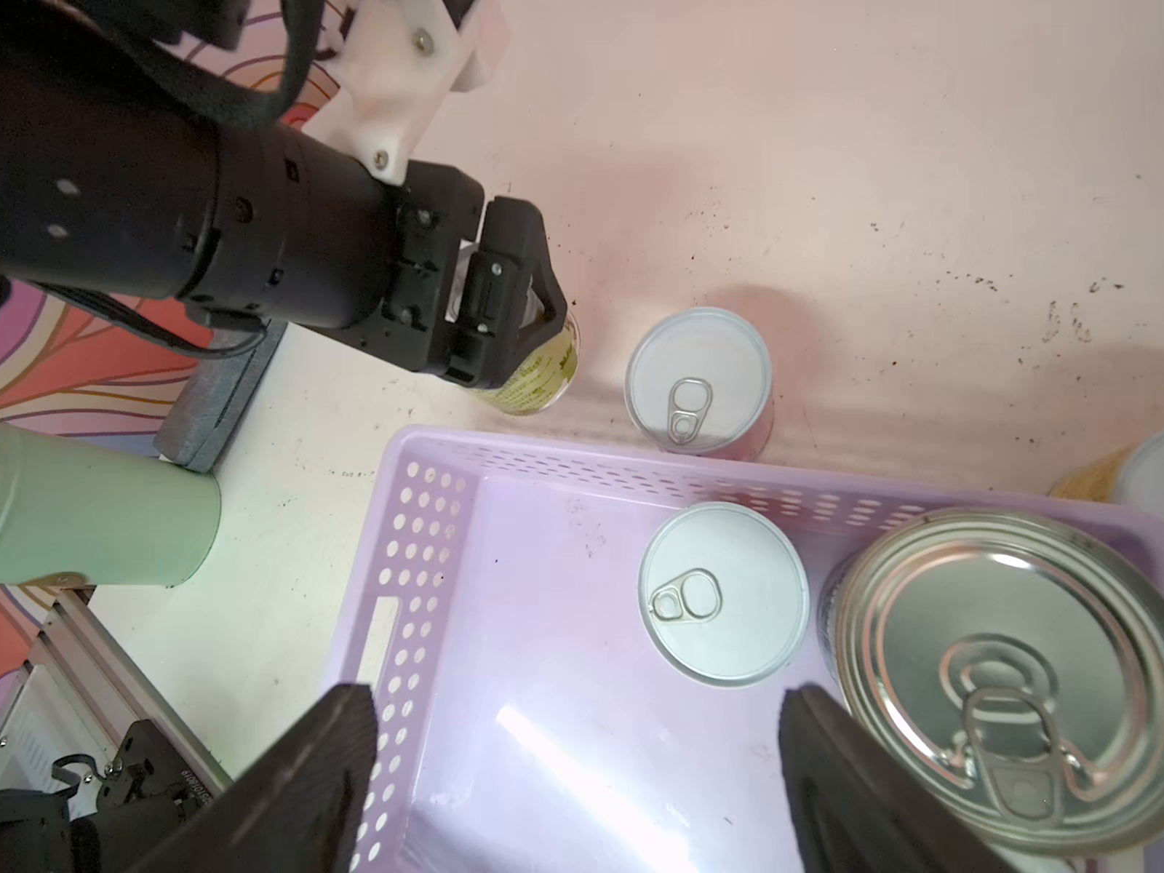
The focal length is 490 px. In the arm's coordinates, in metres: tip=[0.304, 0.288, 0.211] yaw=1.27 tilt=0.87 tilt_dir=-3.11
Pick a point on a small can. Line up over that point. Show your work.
Small can: pixel (722, 594)
Going straight down, the gripper lands at: (699, 663)
Offset right in the picture ~ 0.012 m
Offset up in the picture ~ 0.028 m
Picture right, in the arm's axes = (cos(yaw), sin(yaw)) = (cos(1.27), sin(1.27)) = (0.296, 0.955)
Picture up, in the arm's axes = (-sin(yaw), cos(yaw)) = (-0.955, 0.296)
Move = offset right * picture right + offset up * picture up = 0.012 * (0.296, 0.955) + 0.028 * (-0.955, 0.296) = (-0.023, 0.020) m
Target = tip + move = (0.304, 0.288) + (-0.023, 0.020) = (0.281, 0.308) m
Distance to move = sqrt((-0.023)**2 + 0.020**2) = 0.030 m
Lined up already (within 0.02 m)? 0.030 >= 0.02, so no
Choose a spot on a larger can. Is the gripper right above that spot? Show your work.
Larger can: pixel (1014, 671)
Going straight down, the gripper lands at: (699, 663)
Offset right in the picture ~ 0.099 m
Offset up in the picture ~ 0.005 m
Picture right, in the arm's axes = (cos(yaw), sin(yaw)) = (cos(1.27), sin(1.27)) = (0.296, 0.955)
Picture up, in the arm's axes = (-sin(yaw), cos(yaw)) = (-0.955, 0.296)
Move = offset right * picture right + offset up * picture up = 0.099 * (0.296, 0.955) + 0.005 * (-0.955, 0.296) = (0.025, 0.096) m
Target = tip + move = (0.304, 0.288) + (0.025, 0.096) = (0.329, 0.384) m
Distance to move = sqrt(0.025**2 + 0.096**2) = 0.099 m
Lined up (within 0.02 m)? 0.099 >= 0.02, so no
